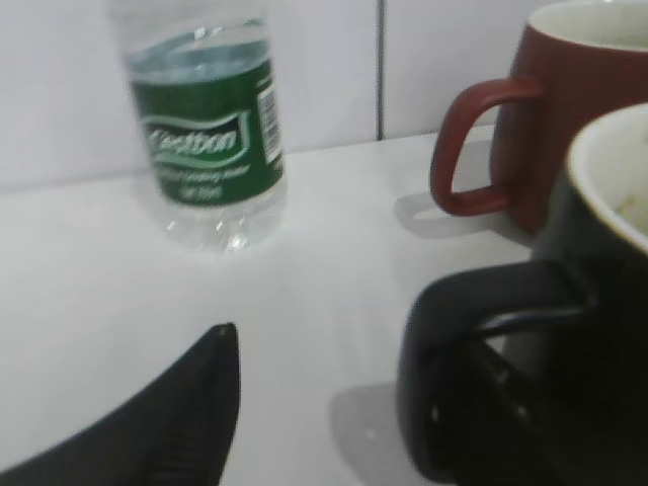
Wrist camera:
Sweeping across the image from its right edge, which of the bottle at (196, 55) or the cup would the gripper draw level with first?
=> the cup
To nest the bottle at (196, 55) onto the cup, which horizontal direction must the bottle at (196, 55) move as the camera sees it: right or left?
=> right
